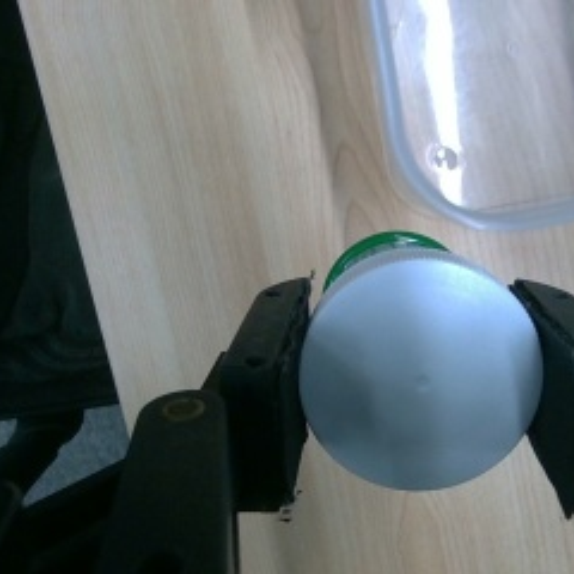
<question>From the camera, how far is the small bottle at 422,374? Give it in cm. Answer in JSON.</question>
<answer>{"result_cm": 8.4}</answer>
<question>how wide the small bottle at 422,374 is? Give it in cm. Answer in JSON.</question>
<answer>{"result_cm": 4.0}</answer>
